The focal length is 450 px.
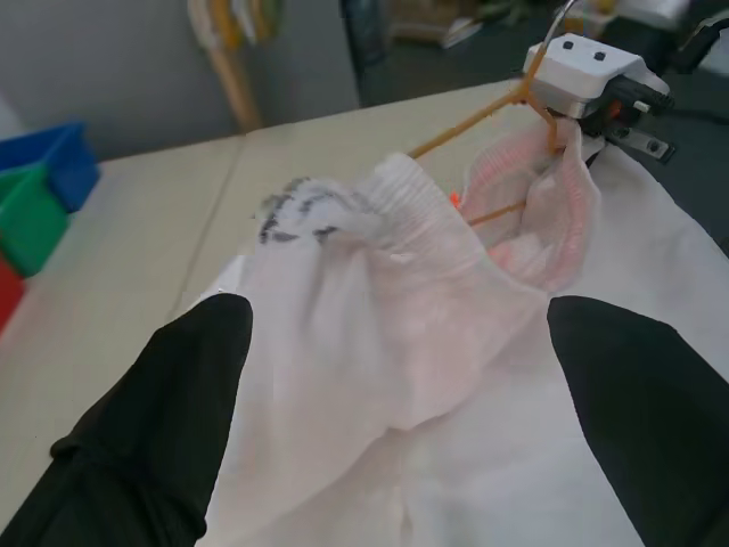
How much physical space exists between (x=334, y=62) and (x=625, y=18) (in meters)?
0.648

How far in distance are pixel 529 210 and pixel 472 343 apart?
114 mm

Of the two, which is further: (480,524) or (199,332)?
(480,524)

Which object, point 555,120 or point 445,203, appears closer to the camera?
point 445,203

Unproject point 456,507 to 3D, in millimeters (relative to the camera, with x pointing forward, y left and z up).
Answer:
(225, -48, -117)

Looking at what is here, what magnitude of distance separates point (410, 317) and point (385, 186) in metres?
0.059

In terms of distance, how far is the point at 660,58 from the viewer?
28.0 centimetres

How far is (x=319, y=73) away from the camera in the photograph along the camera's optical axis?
2.817 ft

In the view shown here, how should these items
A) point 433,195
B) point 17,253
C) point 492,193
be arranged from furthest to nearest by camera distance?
point 17,253 → point 492,193 → point 433,195

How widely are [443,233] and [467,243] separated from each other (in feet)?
0.037

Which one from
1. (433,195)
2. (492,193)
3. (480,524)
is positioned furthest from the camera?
(492,193)

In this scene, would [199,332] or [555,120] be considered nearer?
[199,332]

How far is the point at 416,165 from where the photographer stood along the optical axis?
173 mm

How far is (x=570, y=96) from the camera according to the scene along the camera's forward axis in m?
0.240

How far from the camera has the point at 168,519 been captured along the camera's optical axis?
0.207ft

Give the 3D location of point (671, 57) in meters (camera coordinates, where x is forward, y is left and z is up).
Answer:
(0.280, -0.196, 0.137)

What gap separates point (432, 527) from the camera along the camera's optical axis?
22.1 cm

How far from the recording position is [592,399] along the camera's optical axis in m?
0.084

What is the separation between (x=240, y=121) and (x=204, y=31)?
0.752ft

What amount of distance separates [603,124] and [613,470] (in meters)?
0.249

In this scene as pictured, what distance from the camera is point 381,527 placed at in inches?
8.84

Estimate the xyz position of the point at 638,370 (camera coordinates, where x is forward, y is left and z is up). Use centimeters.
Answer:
(7.2, -4.5, -1.5)

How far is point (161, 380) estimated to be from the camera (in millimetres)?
66
